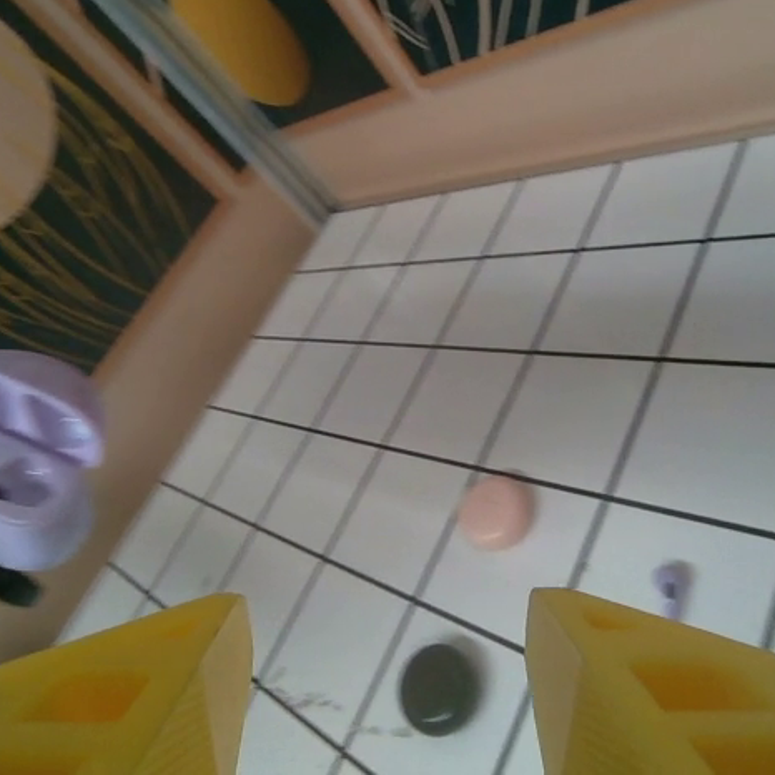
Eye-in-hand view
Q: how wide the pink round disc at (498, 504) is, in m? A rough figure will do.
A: It measures about 0.05m.
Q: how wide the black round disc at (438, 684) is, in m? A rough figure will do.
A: It measures about 0.05m.
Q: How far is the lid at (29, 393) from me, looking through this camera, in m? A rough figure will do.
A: Close to 0.15m.
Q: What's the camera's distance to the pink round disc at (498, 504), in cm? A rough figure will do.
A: Its depth is about 41cm.
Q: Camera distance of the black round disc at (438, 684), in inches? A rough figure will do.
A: That's 15in.
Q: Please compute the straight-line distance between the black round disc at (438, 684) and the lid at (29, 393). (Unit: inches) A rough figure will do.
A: Somewhere around 12in.
